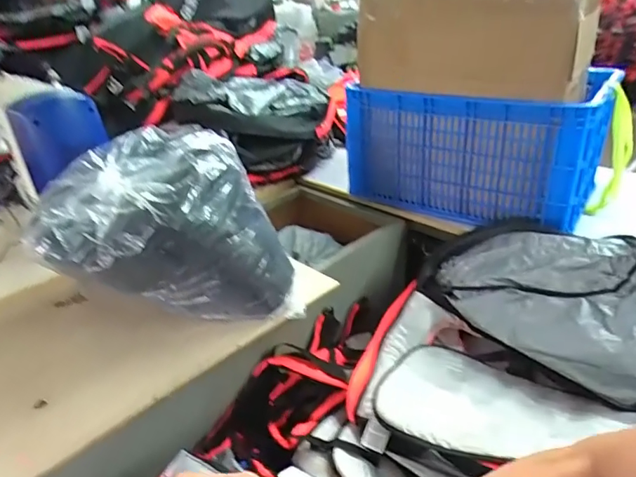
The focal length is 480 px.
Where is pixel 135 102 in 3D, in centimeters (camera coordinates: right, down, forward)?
(-55.9, -41.5, 146.2)

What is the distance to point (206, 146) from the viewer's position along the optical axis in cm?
91.4

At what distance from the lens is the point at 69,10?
1704 mm

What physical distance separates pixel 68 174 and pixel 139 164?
15.8 cm

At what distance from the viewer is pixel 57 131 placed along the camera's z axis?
1.081 m

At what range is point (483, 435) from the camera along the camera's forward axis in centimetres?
76.8

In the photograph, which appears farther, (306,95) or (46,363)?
(306,95)

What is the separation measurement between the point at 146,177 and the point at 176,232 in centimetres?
15.4

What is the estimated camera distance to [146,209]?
0.771 meters

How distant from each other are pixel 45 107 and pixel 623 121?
130.3 cm

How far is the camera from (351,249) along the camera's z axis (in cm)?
118.1

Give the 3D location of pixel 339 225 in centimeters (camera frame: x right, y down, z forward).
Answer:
(6.4, -3.9, 142.9)

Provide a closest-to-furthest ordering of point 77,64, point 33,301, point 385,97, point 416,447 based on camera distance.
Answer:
1. point 416,447
2. point 33,301
3. point 385,97
4. point 77,64

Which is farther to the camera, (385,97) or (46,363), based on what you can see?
(385,97)

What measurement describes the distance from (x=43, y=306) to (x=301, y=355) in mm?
546

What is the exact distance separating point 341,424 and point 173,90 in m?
1.002

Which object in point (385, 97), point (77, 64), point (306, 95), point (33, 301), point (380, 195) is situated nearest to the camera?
point (33, 301)

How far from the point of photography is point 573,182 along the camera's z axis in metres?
0.994

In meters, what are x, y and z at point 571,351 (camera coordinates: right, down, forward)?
(0.445, 0.199, 0.840)

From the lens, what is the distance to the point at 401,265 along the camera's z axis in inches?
49.78

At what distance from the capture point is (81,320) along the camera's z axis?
94.7 cm

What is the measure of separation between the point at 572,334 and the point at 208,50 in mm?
1231

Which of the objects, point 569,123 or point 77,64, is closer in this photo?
point 569,123
